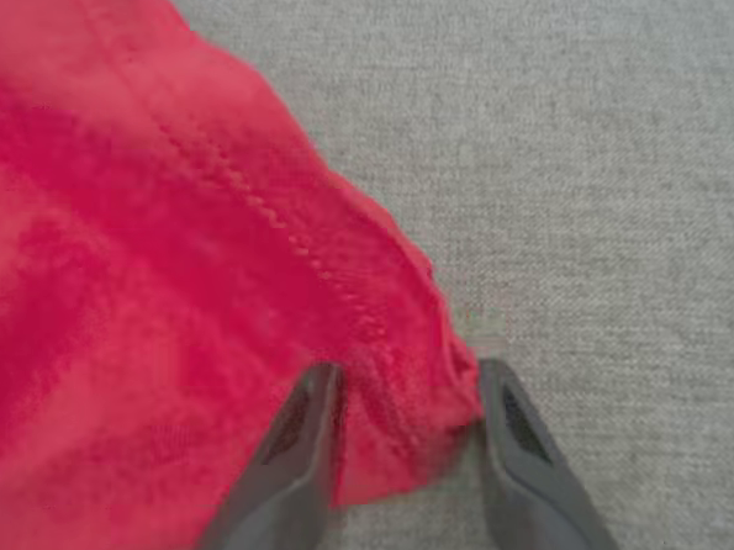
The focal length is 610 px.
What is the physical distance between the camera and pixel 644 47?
5.73 inches

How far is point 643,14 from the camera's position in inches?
6.06

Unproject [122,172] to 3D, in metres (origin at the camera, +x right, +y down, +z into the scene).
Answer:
(-0.046, -0.019, 0.123)

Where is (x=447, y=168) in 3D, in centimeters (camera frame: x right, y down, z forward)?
(1.7, -2.2, 13.0)

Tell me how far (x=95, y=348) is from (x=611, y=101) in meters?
0.119

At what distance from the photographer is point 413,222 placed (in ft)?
0.403

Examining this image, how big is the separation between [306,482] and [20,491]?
0.055m

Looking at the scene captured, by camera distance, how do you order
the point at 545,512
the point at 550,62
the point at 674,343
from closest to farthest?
the point at 545,512, the point at 674,343, the point at 550,62

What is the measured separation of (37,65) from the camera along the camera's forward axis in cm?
12.9

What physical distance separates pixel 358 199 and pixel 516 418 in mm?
48

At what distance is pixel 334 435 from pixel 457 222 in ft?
0.165

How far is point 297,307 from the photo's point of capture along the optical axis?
113 mm

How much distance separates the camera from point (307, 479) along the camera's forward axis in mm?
82

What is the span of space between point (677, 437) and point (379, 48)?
11.4 cm

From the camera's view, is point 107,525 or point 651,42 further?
point 651,42

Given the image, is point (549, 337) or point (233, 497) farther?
point (549, 337)

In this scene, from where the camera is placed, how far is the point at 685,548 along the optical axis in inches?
3.19

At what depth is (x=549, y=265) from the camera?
11.3 cm

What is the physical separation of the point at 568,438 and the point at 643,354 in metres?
0.021

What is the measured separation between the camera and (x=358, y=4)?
0.171 m

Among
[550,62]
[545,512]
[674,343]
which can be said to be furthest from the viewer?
[550,62]

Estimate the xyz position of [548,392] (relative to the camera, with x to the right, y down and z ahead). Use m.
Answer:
(0.031, 0.020, 0.098)
